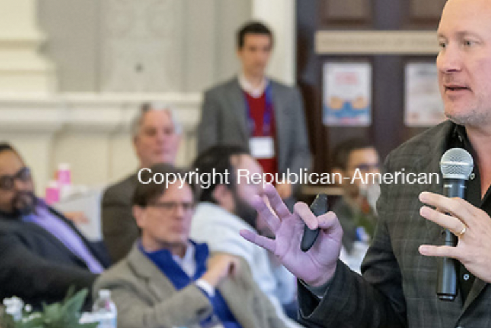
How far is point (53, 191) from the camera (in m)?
13.437
